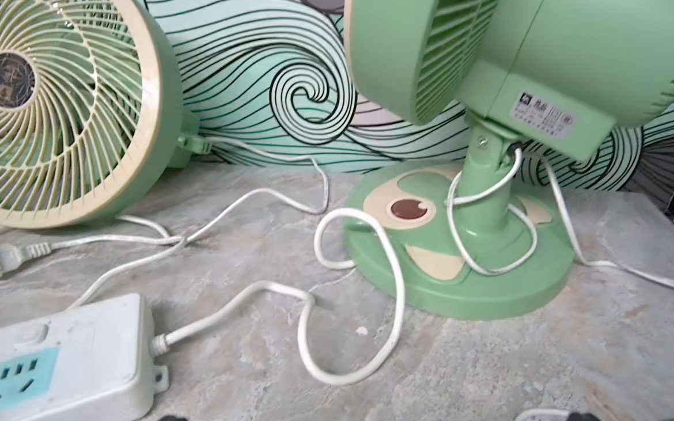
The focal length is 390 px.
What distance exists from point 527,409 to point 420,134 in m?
0.329

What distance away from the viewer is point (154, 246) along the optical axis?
16.05 inches

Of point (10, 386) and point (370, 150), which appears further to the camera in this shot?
point (370, 150)

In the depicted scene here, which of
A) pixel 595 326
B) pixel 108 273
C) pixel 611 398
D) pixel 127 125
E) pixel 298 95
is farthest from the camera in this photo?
pixel 298 95

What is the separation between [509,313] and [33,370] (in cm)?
31.9

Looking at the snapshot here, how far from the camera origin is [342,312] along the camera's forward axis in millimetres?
312

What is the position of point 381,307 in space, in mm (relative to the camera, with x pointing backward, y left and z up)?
(-313, -38, -74)

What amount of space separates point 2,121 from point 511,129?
1.415 ft

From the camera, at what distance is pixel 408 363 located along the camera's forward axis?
26.7cm

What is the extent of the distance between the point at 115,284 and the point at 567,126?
0.384m

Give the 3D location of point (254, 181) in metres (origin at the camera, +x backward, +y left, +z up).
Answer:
(-0.516, 0.104, 0.036)

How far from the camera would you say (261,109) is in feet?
1.694

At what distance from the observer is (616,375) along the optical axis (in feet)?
0.808

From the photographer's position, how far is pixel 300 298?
327 mm

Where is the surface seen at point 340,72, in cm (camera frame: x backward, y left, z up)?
(-47.5, -0.7, 15.6)

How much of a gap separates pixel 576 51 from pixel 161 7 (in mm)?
461

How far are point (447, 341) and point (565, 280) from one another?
0.409 ft

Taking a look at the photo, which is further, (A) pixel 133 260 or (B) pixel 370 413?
(A) pixel 133 260

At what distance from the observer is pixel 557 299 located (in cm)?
31.0

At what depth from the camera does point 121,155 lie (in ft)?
1.254

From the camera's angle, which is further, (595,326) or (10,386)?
(595,326)

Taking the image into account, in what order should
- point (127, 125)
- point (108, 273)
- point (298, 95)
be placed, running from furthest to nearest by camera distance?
point (298, 95), point (127, 125), point (108, 273)

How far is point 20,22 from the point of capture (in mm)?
368
